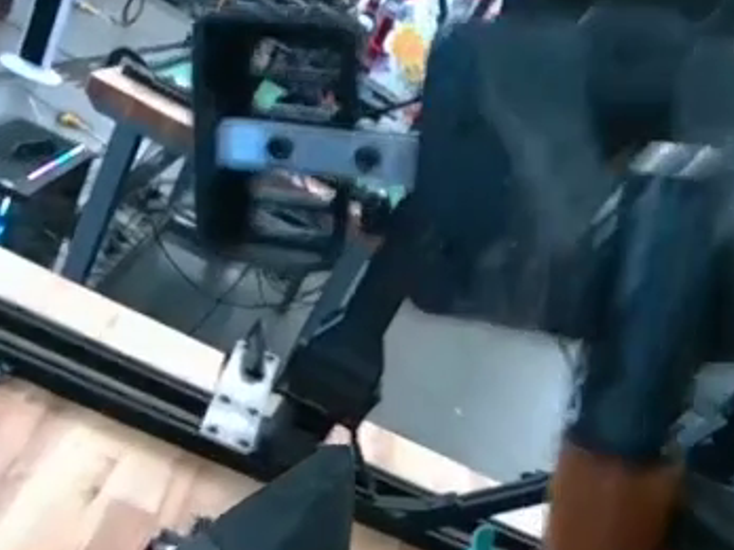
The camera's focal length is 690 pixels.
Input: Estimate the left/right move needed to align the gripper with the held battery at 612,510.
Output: right by 12 millimetres
